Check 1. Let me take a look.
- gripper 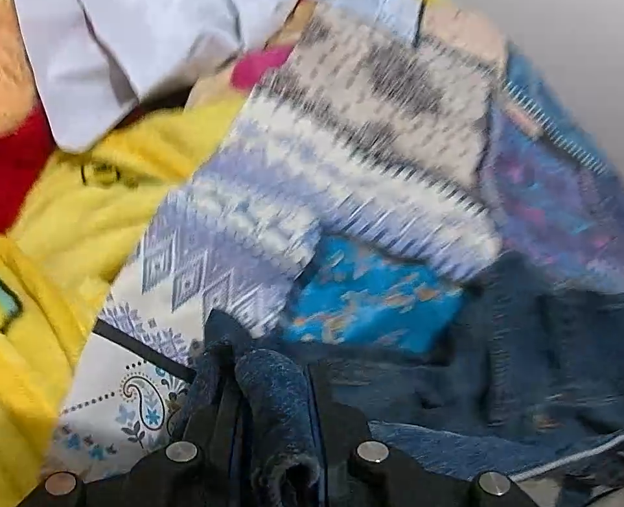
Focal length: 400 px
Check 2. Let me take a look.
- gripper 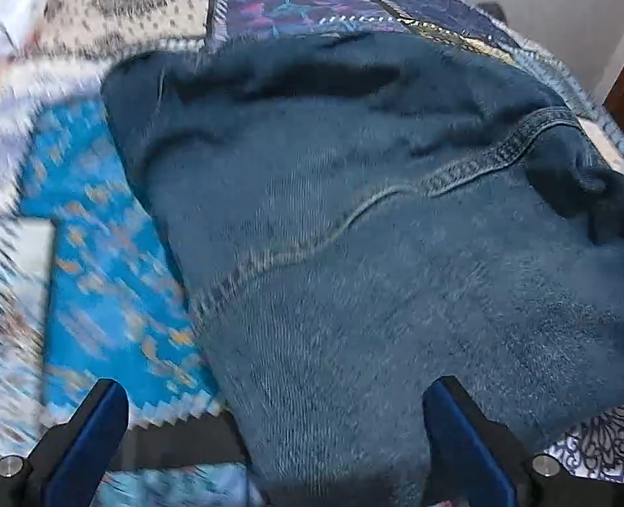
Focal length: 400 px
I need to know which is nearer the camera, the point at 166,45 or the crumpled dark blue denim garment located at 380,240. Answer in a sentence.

The crumpled dark blue denim garment located at 380,240 is the nearer one.

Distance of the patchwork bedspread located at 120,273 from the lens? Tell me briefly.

About 23.5 cm from the camera.

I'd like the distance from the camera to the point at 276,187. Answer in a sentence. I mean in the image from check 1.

It's about 24.1 cm away.

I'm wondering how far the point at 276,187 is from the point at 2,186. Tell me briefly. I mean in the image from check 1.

approx 19.0 cm

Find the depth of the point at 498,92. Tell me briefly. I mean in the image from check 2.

Depth: 17.4 cm.

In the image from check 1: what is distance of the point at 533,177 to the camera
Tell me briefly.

Close to 43.1 cm.

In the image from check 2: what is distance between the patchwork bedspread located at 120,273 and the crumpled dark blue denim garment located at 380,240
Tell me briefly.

roughly 17.2 cm

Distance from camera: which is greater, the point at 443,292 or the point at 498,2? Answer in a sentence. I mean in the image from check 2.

The point at 498,2 is the more distant one.

